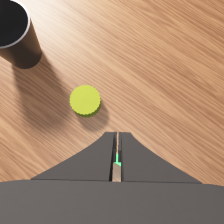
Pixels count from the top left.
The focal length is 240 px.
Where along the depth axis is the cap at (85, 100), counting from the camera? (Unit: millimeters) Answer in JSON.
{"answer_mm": 418}
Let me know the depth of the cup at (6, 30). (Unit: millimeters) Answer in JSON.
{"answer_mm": 435}
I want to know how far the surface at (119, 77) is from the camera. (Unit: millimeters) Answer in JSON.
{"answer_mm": 453}
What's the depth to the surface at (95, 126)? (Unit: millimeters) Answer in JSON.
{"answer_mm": 432}
